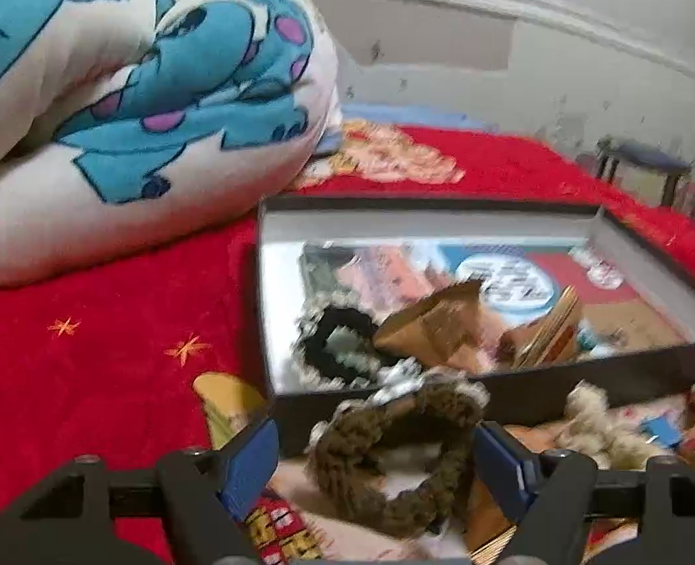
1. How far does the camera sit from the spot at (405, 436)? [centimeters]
20.8
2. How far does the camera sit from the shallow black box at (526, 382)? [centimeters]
21.5
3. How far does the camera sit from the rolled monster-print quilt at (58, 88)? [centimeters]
31.9
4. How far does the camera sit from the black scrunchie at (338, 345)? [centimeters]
25.3
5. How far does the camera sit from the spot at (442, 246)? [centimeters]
39.6
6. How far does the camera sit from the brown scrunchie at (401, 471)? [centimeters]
20.9
